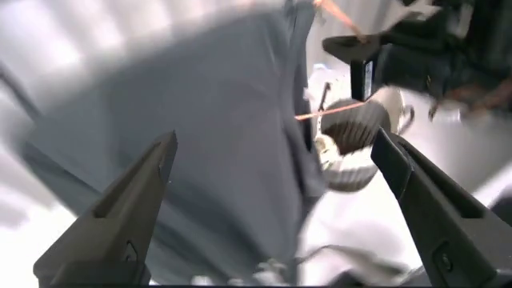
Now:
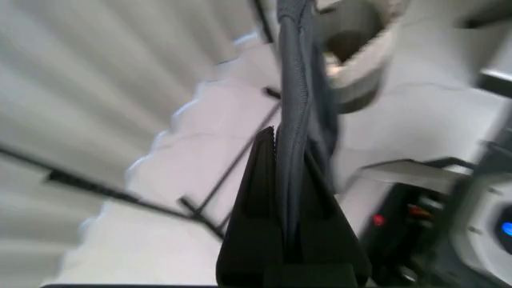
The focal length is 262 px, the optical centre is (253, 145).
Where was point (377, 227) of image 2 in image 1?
out of view
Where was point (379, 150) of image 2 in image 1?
[347, 235]
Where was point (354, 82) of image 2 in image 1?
[344, 170]
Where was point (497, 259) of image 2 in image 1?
out of view
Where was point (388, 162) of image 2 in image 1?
[347, 250]
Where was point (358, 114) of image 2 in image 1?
[341, 194]
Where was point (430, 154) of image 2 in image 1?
[388, 256]
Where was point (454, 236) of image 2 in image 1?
out of view
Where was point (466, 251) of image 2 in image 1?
out of view
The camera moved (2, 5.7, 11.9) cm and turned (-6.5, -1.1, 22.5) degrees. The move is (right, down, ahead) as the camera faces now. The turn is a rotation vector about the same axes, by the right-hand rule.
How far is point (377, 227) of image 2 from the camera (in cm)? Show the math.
Match in image 1: out of view, so can't triangulate
Depth by eye ≈ 77.0 cm
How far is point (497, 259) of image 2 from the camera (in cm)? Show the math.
Match in image 1: out of view, so can't triangulate
Depth by eye ≈ 32.3 cm
